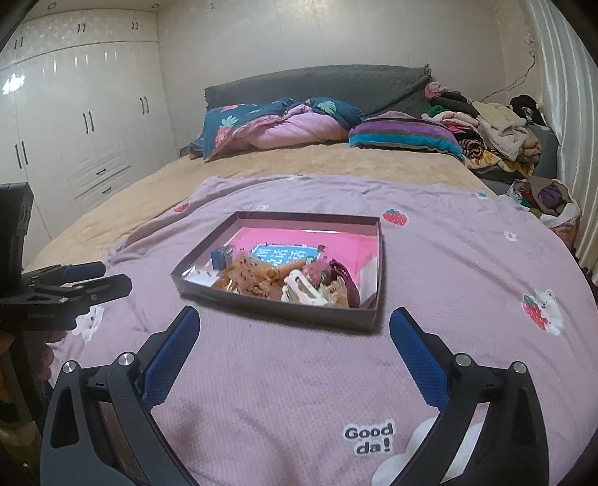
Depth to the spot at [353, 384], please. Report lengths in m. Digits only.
0.20
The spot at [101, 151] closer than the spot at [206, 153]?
No
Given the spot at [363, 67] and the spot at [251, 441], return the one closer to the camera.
spot at [251, 441]
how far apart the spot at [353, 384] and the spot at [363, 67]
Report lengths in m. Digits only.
2.28
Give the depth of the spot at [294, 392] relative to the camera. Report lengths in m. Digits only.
0.20
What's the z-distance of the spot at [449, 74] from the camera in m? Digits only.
1.37
